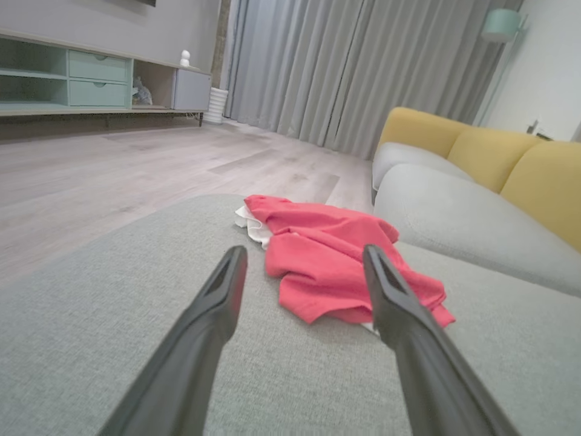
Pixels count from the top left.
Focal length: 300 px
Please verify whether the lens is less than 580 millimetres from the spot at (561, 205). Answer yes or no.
no
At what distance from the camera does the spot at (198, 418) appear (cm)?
Approximately 6.1 centimetres.
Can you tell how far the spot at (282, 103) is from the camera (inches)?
That's 144.7 inches.
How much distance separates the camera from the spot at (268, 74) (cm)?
The spot at (268, 74) sits about 360.5 centimetres away.
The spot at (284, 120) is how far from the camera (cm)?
372.9 centimetres.
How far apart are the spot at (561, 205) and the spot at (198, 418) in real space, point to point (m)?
Around 1.401 metres.
